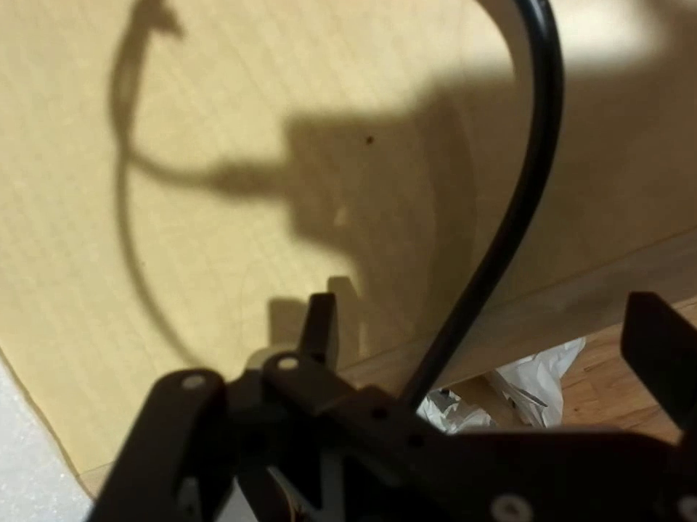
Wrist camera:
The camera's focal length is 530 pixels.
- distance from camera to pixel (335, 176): 7 inches.
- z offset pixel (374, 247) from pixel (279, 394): 3 inches.
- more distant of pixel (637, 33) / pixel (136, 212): Pixel (136, 212).
